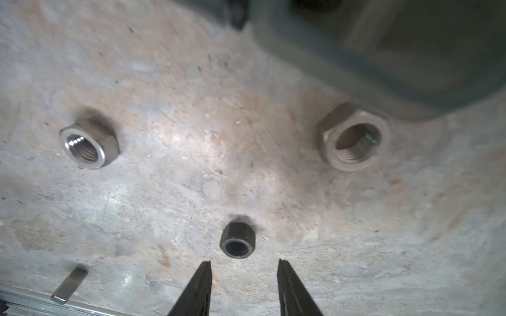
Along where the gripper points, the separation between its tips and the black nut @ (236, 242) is 2.2 centimetres.
